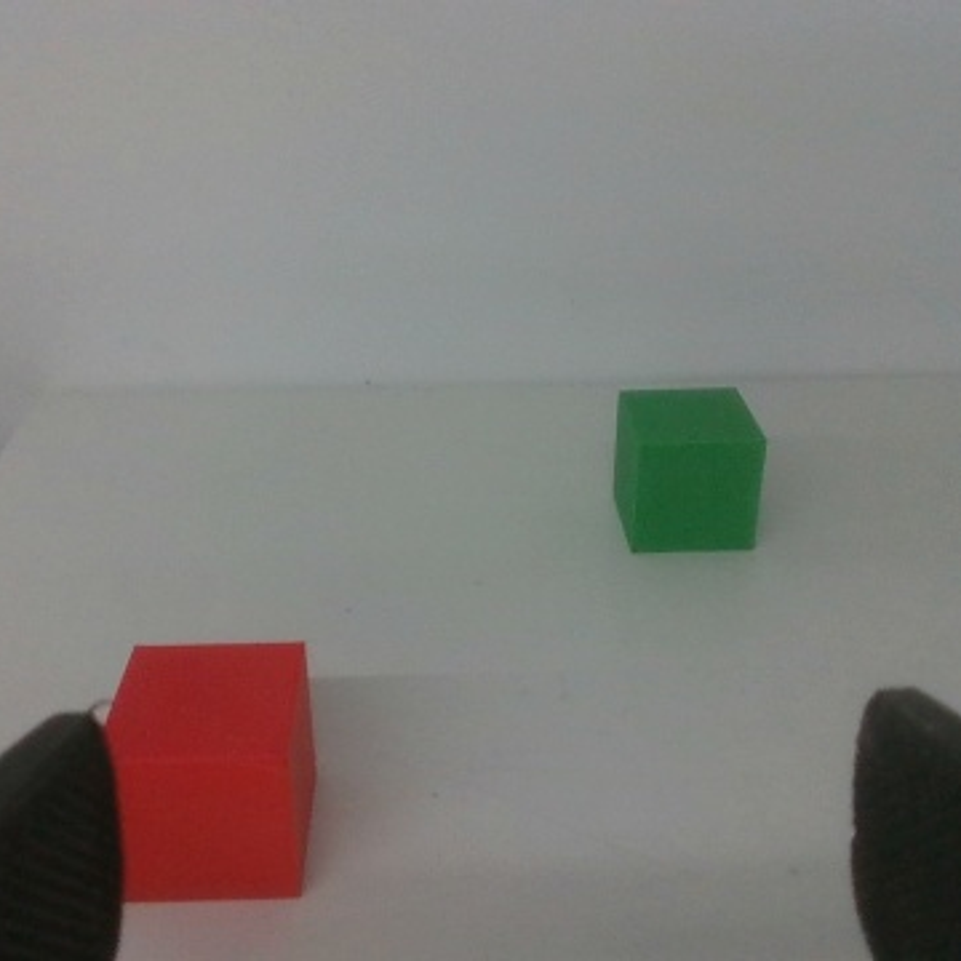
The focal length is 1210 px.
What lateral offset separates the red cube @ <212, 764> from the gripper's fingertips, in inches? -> 2.6 in to the left
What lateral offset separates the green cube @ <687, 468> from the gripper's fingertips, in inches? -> 3.7 in to the right
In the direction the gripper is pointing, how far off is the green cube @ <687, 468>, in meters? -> 0.357 m
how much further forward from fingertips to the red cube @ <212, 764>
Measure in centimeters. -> 17.2 cm
